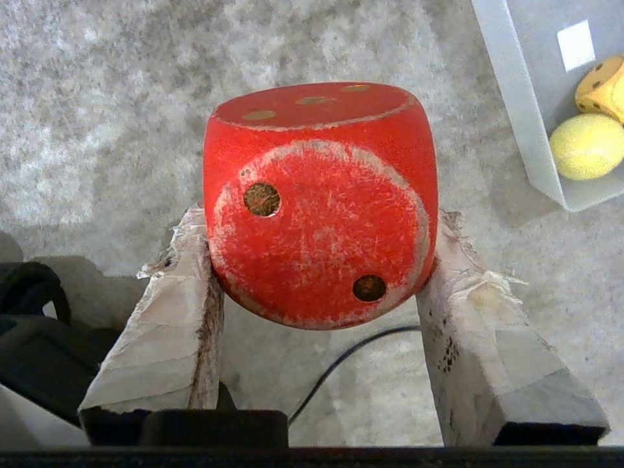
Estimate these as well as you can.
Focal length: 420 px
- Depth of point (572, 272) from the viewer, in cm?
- 51.4 cm
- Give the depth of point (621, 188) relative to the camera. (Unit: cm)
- 42.1 cm
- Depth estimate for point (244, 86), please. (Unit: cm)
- 44.8 cm
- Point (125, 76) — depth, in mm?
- 442 mm
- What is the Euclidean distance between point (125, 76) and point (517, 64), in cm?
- 39.0 cm
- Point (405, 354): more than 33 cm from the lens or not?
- yes
